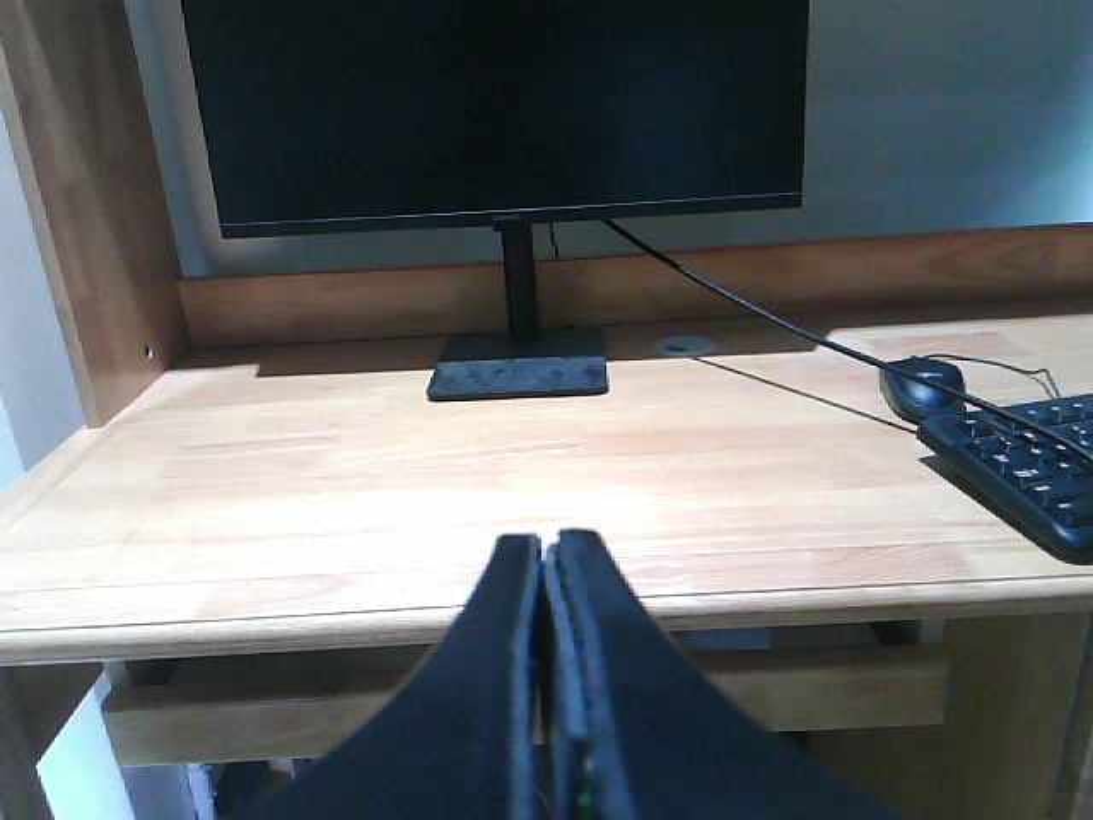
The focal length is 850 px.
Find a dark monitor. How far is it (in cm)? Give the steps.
Position in the image: (494, 105)
Endpoints: (217, 199), (800, 199)
Size in the image = 800 - 217 = 583 px
Real size: about 53.5 cm
Depth = focal length * real size / size in the image = 850 * 53.5 / 583 = 78.0 cm
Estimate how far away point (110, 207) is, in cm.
82.6
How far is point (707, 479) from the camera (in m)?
0.631
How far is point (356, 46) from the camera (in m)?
0.750
